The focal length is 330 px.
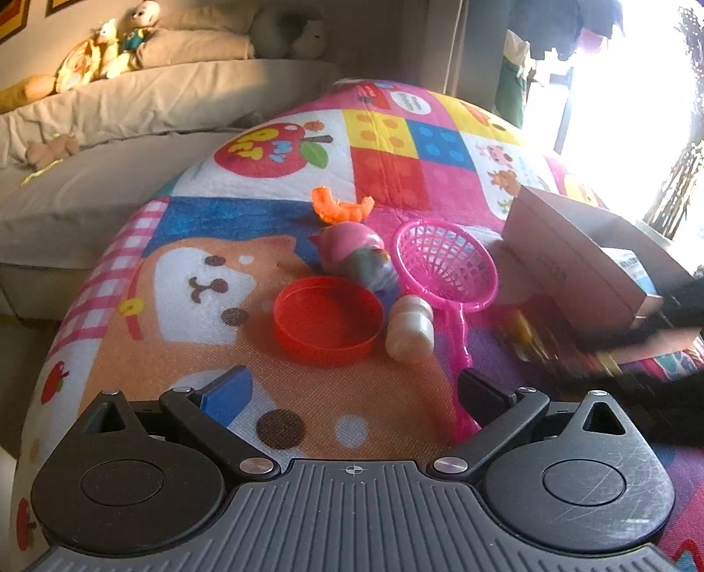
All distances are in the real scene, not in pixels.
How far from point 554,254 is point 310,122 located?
1.089 feet

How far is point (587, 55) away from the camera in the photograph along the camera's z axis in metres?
1.246

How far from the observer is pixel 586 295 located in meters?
0.211

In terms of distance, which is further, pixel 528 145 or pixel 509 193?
pixel 528 145

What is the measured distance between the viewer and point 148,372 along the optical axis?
140mm

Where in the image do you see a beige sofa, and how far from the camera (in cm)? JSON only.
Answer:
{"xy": [131, 115], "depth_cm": 87.7}

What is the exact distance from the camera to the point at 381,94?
0.482m

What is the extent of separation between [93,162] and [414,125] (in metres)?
0.899

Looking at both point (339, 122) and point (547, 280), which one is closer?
point (547, 280)

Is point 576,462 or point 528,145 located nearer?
point 576,462

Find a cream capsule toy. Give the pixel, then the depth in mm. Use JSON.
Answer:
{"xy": [408, 334], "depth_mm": 167}

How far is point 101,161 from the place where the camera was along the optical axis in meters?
0.695

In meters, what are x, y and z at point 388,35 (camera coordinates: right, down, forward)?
(0.132, -0.942, 0.941)

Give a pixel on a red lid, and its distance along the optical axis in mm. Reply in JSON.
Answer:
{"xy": [328, 318], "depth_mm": 196}

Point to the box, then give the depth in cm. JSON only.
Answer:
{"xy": [577, 263], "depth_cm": 22.3}

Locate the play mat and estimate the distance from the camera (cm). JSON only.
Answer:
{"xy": [396, 145], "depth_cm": 40.8}

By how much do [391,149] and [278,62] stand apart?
0.861 m

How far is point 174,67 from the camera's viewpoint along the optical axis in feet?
2.737

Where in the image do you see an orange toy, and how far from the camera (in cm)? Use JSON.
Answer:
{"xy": [341, 206], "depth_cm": 29.3}

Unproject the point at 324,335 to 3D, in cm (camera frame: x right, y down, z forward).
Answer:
(-1.6, 2.5, 18.4)

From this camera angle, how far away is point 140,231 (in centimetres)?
24.3

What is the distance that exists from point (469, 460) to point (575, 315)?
0.224 meters

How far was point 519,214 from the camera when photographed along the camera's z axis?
0.306m
